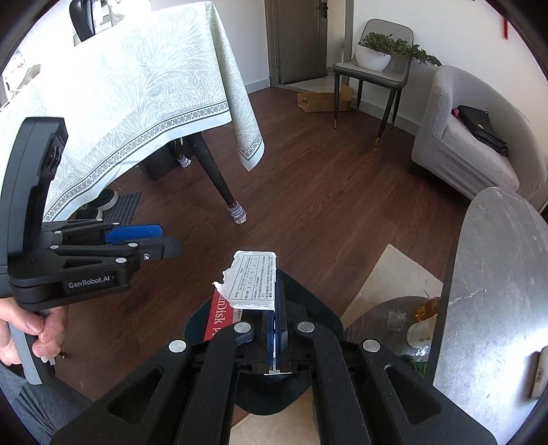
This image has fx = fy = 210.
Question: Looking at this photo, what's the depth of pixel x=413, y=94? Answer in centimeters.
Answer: The depth is 97.4 cm.

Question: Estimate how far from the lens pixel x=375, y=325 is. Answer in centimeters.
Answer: Maybe 42.4 cm.

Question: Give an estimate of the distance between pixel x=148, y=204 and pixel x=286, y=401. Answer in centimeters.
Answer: Roughly 98.7 cm.

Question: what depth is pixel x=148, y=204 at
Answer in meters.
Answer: Maybe 0.892 m.

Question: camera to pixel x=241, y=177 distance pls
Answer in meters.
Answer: Its depth is about 0.949 m.

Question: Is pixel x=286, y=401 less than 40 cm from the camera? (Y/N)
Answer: Y

